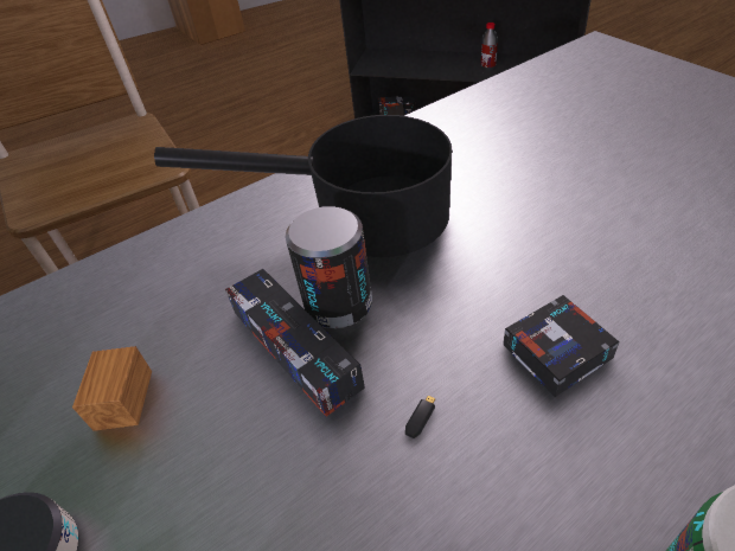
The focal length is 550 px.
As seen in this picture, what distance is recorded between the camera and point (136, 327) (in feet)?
2.009

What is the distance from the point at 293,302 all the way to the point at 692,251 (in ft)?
1.510

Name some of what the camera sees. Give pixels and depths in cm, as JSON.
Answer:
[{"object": "block", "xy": [113, 389], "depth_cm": 50.4}, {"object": "pot", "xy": [362, 167], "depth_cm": 74.9}, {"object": "box", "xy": [296, 341], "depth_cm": 52.3}]

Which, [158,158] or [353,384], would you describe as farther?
[158,158]

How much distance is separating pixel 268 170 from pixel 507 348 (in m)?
0.338

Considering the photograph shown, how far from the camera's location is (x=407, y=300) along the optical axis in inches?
23.61

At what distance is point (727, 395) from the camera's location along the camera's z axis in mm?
475

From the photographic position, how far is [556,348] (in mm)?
499

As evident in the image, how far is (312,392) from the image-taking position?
19.73 inches

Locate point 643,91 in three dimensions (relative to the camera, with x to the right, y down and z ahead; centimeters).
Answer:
(46.4, -30.9, 88.0)

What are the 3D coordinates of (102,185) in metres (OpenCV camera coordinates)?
(-0.676, -0.231, 1.472)

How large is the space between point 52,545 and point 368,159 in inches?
20.89

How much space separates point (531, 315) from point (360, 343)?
175 millimetres

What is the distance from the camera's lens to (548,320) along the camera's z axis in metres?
0.524

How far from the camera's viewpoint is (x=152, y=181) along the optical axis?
4.804 ft

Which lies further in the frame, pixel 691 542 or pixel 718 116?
pixel 718 116

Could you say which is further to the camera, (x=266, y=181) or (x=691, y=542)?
(x=266, y=181)

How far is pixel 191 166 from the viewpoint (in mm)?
636
